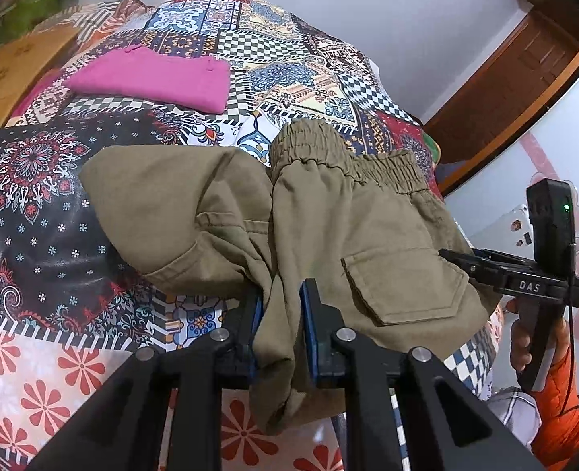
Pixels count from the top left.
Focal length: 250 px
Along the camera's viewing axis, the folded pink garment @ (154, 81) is 245 millimeters out.
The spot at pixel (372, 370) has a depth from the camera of 60 millimeters.
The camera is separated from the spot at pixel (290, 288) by 107 millimeters.
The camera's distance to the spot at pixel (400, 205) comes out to 187 millimeters.
